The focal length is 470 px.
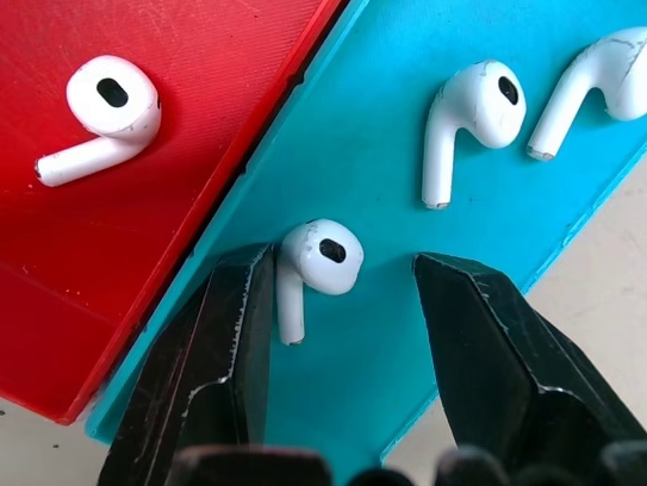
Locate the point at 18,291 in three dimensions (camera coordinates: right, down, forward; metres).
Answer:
(-0.066, 0.010, 0.099)

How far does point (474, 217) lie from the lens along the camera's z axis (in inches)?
4.24

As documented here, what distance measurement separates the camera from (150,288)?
8.4 centimetres

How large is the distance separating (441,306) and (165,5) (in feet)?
0.261

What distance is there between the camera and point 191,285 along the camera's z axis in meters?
0.091

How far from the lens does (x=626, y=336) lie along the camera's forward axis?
0.126 meters

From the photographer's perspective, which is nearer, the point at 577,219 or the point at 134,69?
the point at 134,69

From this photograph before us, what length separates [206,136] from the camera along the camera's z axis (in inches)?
3.82

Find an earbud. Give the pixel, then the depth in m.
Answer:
[321, 254], 0.095 m

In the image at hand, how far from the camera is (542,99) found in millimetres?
100

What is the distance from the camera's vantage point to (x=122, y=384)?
87 millimetres

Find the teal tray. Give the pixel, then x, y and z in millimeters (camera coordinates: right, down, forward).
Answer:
[498, 22], at (36, -46, 96)

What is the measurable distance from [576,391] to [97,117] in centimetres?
8.9

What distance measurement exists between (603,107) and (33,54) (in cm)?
12.0

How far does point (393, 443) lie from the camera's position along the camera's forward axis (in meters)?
0.119

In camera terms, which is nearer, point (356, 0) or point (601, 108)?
point (356, 0)

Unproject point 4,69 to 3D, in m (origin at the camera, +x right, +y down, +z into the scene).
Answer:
(-0.063, -0.034, 0.090)

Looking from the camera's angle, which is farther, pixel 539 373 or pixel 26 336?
pixel 26 336
